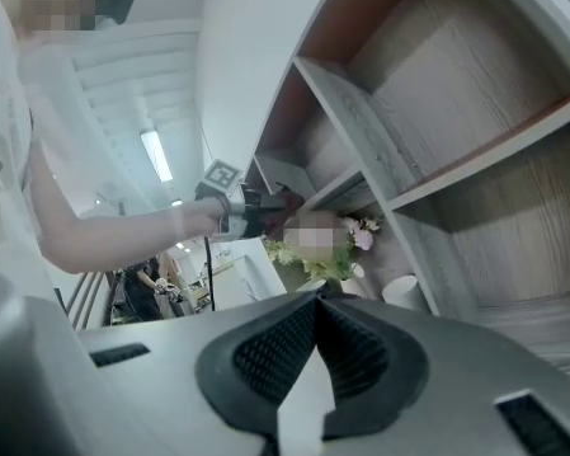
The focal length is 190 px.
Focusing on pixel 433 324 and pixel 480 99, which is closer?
pixel 433 324

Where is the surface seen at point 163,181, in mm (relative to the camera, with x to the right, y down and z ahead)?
(-1879, -649, 2683)

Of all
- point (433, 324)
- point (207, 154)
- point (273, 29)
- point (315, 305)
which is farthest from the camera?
point (207, 154)

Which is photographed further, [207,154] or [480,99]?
[207,154]

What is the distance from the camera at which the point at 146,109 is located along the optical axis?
68.21 inches

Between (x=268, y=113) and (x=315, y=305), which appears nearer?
(x=315, y=305)

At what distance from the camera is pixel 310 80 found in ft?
0.761

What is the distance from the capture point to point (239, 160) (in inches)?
45.30

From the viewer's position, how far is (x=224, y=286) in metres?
1.697

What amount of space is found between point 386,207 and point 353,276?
31.3 centimetres

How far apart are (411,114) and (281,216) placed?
0.325 meters

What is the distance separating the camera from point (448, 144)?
20.6 cm

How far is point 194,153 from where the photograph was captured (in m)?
2.872

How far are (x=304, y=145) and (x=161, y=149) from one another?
7.472 ft

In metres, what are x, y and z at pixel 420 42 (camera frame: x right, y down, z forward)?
(0.198, -0.276, 0.158)

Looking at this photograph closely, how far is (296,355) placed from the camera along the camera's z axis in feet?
0.319

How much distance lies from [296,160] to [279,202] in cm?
21.1

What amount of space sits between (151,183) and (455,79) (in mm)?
4029

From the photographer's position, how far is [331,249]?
0.422 metres

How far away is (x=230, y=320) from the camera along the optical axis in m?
0.086

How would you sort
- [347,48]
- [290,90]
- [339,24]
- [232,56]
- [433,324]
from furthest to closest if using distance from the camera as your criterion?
[232,56] → [290,90] → [347,48] → [339,24] → [433,324]

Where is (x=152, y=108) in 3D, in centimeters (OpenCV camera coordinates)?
(-158.3, -128.2, 176.3)

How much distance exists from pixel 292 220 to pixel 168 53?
81.73 inches
